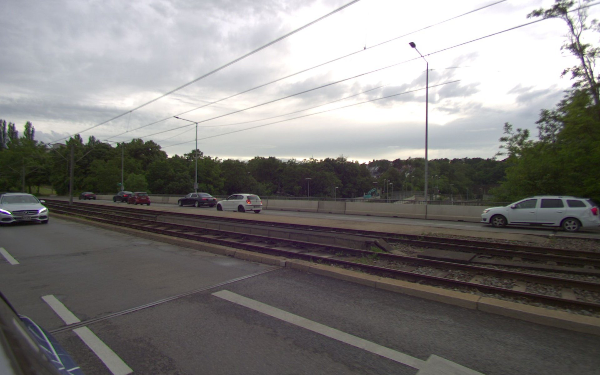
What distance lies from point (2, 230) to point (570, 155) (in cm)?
2788

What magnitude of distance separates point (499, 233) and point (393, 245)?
681cm

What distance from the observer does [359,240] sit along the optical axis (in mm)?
10600

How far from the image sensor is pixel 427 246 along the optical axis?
34.1 ft

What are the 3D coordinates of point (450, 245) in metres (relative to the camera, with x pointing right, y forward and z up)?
(5.03, 10.11, -1.85)

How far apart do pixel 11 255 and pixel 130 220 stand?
41.5ft

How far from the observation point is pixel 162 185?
7359 centimetres

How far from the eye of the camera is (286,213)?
27598 mm

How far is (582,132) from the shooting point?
18328 mm

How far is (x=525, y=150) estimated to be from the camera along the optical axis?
759 inches

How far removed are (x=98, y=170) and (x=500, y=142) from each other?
84.6m

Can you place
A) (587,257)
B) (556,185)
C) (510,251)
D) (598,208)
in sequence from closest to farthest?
(587,257) → (510,251) → (598,208) → (556,185)

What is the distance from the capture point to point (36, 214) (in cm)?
1547

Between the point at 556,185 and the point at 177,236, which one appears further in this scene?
the point at 556,185

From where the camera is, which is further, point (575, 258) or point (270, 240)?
point (270, 240)

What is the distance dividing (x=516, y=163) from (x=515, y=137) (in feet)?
5.97

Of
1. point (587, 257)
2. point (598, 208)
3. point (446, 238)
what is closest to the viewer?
point (587, 257)

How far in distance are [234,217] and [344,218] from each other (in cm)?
828

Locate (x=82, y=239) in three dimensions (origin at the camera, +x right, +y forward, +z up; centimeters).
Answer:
(-739, 1080, -180)

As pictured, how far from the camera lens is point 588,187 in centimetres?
1937

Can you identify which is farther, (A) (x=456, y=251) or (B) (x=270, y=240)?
(B) (x=270, y=240)

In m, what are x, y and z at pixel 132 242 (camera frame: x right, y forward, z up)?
(-5.30, 10.15, -1.79)

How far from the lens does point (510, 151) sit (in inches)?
773
